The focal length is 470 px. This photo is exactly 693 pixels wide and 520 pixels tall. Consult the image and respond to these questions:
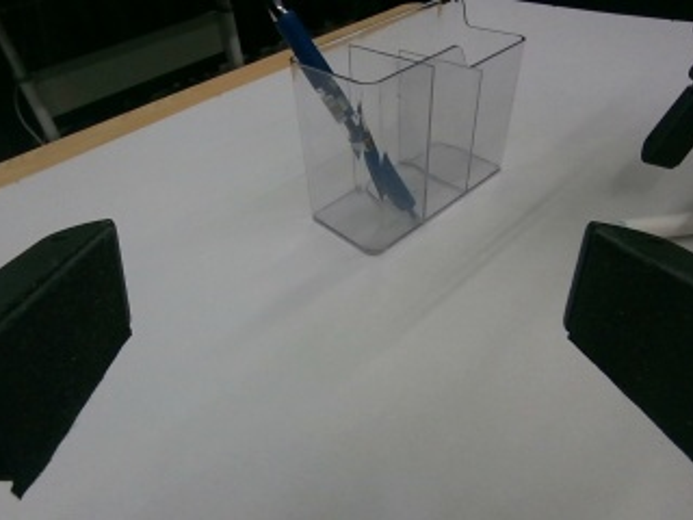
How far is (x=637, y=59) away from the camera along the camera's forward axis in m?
0.446

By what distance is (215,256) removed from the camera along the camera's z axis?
0.289 meters

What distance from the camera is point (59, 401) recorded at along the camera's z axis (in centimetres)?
6.7

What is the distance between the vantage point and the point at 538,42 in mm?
501

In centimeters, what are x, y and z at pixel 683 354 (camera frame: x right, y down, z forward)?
(4.4, 1.2, 6.5)

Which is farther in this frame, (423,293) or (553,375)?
(423,293)

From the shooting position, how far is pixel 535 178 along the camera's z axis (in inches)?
12.76

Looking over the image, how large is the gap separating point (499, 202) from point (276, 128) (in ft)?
0.664

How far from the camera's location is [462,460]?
0.618 feet

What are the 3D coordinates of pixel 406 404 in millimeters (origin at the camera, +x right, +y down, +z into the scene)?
(26, 63, 207)

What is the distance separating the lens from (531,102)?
0.406m

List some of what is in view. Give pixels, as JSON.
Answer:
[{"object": "clear organizer", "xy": [414, 120]}]

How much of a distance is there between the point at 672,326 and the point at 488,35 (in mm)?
268

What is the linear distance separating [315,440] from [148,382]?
89mm

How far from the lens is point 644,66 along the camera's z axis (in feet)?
1.428

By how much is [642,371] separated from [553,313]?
0.178 meters

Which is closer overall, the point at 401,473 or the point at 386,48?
the point at 401,473

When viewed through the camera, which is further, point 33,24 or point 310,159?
point 33,24
